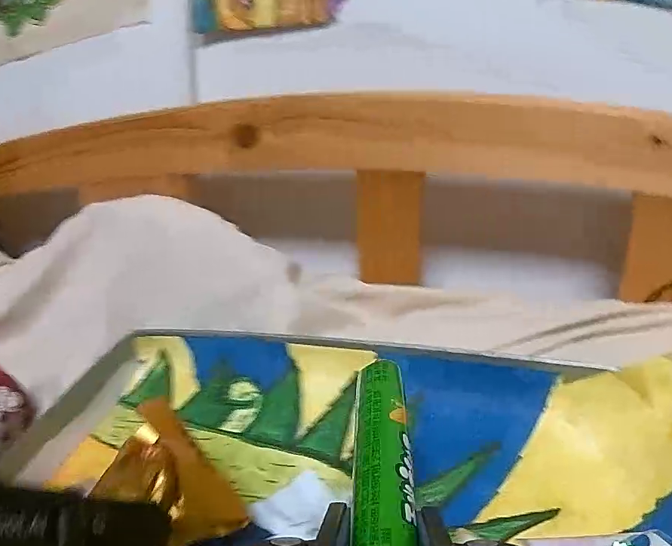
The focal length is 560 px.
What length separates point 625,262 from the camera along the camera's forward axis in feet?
1.14

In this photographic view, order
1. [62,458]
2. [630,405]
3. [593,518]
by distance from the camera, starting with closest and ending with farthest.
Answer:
[593,518]
[630,405]
[62,458]

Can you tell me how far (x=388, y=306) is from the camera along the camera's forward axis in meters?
0.36

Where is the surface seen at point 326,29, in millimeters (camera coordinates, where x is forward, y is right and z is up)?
(430, -11, 199)

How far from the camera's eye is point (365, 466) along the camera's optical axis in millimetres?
145

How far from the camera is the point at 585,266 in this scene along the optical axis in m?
0.38

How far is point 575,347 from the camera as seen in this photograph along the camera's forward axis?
287mm

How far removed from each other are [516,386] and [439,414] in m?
0.04

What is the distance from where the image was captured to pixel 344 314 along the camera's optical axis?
0.36 metres

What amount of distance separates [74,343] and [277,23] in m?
0.29

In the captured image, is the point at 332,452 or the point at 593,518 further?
the point at 332,452

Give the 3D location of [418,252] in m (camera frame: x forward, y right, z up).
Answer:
(0.393, 0.057, 0.015)

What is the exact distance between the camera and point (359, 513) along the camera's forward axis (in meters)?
0.13

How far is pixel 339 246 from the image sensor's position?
424mm

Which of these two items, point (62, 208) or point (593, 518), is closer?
point (593, 518)

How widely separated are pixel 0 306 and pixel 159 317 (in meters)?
0.12

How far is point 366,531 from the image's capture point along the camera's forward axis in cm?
12.2

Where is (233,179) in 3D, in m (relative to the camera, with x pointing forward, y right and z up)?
(0.432, -0.079, 0.074)

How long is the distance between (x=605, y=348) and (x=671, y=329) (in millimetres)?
49

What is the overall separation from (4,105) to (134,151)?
10.50 inches

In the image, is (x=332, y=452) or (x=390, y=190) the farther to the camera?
(x=390, y=190)

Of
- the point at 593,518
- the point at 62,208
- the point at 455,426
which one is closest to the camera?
the point at 593,518

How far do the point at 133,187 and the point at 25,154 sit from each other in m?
0.15
